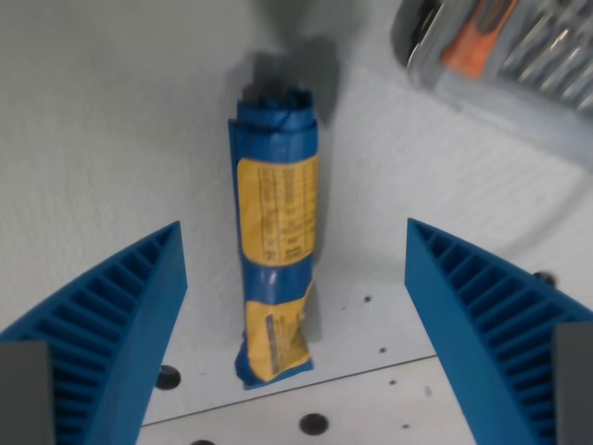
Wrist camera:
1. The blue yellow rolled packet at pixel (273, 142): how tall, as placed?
3.4 cm.
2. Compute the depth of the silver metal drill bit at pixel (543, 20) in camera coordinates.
21.9 cm.
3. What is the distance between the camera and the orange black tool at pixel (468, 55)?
22.4 cm.
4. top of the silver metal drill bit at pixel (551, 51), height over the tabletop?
1.7 cm.
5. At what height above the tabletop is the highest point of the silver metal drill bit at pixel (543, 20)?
1.7 cm.
